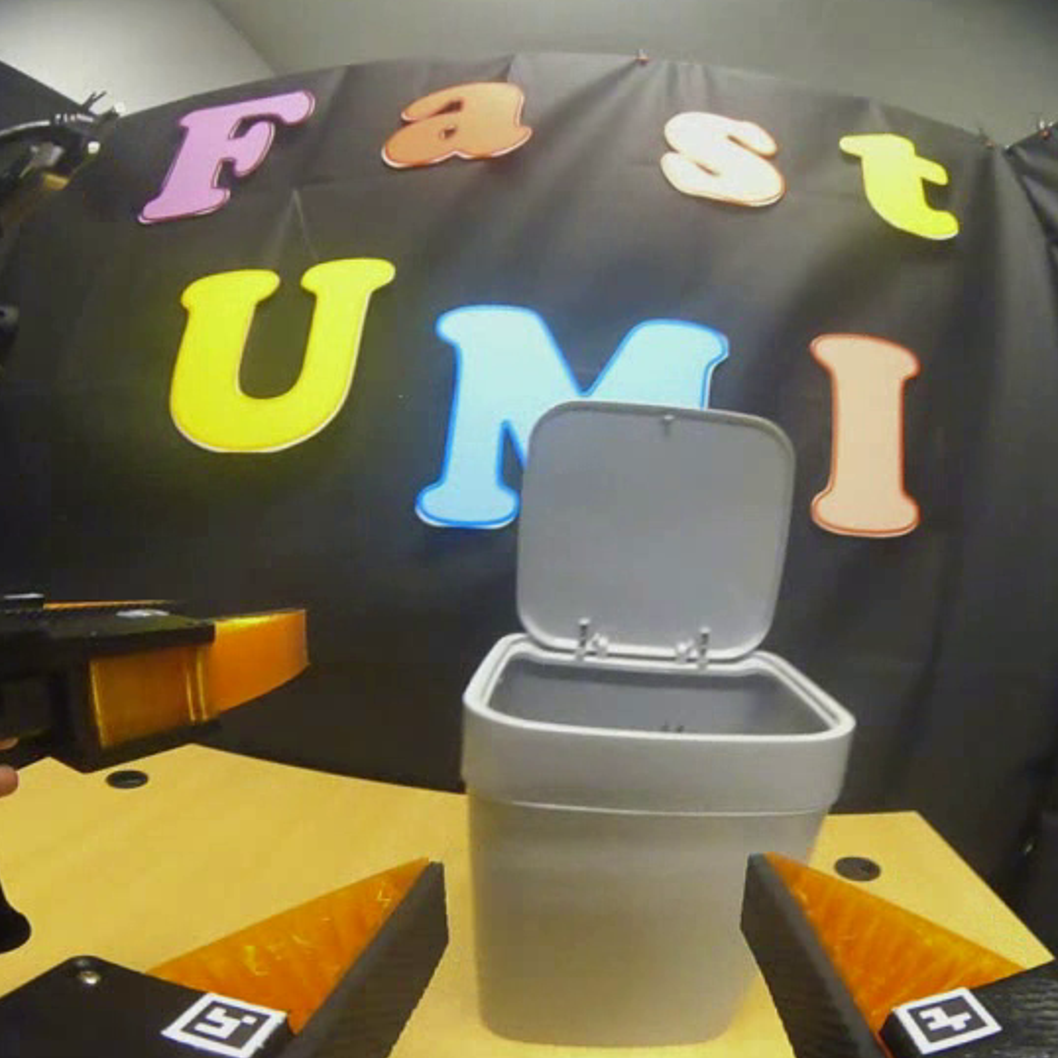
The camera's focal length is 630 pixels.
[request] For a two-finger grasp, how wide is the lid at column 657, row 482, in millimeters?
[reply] Around 194mm, I'd say.
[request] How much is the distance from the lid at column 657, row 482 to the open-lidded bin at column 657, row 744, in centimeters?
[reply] About 24.0cm apart.
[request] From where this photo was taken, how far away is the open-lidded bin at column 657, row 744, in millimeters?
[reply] Roughly 246mm from the viewpoint.
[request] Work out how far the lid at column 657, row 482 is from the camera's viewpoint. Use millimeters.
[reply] Close to 427mm.
